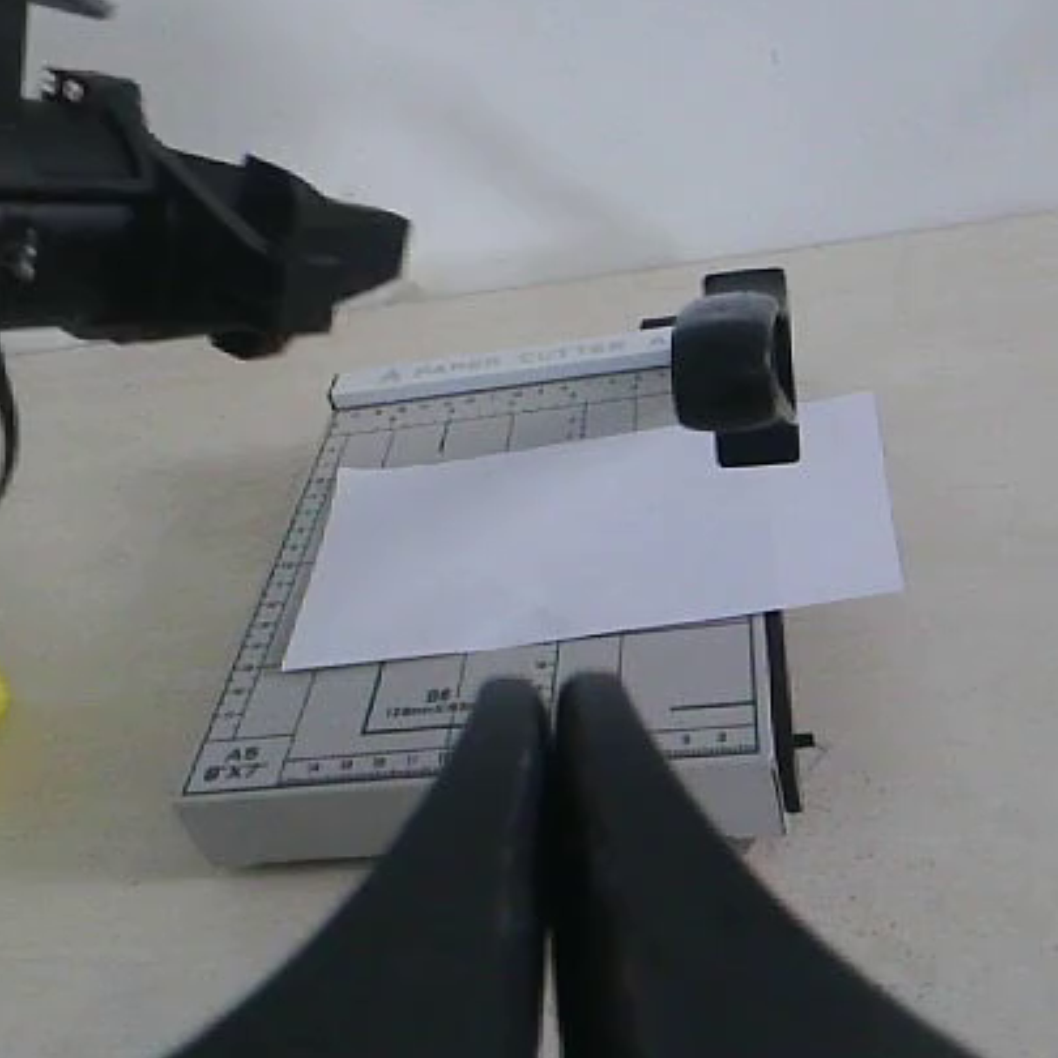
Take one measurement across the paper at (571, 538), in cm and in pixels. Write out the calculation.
Real size ≈ 20.4 cm
Opposite edges: (312, 577), (885, 492)
Size in pixels = √((885 − 312)² + (577 − 492)²) = 579 px
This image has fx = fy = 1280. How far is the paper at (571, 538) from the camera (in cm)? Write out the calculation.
Depth = focal length × real size / size in pixels = 1280 × 20.4 / 579 = 45.1 cm
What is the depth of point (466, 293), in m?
0.708
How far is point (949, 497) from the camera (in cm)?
48.3
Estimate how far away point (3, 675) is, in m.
0.518
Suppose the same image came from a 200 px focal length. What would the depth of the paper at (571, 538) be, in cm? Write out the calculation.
Depth = focal length × real size / size in pixels = 200 × 20.4 / 579 = 7.0 cm
